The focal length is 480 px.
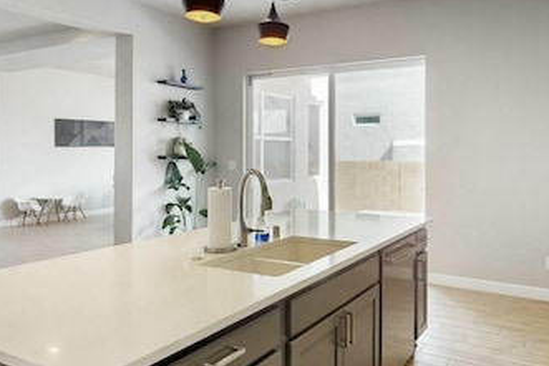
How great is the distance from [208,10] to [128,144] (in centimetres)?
311

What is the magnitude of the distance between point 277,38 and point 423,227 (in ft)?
5.02

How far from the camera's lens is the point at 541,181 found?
14.2 ft

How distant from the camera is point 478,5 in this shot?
4507 millimetres

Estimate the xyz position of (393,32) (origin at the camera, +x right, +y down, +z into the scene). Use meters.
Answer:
(1.27, -1.60, 4.98)

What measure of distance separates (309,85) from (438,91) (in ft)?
5.51

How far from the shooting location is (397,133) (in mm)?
5160

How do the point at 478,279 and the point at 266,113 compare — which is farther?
the point at 266,113

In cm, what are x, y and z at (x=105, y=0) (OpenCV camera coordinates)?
(-170, -185, 480)

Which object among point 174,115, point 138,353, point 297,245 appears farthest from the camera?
point 174,115

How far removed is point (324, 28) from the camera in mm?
5414

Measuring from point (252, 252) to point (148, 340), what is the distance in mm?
1116

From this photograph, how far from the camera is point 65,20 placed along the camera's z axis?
14.9 feet

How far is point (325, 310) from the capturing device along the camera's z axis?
195 centimetres

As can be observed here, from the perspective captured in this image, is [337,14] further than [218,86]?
No

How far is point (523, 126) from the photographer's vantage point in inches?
172

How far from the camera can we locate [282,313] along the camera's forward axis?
1.69 metres

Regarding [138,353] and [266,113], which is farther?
[266,113]

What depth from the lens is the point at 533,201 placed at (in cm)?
438

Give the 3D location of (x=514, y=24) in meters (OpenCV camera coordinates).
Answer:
(2.24, -1.49, 4.35)

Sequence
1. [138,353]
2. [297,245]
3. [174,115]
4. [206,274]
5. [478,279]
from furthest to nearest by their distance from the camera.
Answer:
[174,115] > [478,279] > [297,245] > [206,274] > [138,353]

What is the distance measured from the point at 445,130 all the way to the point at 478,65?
69 cm

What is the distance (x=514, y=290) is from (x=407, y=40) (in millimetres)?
2653
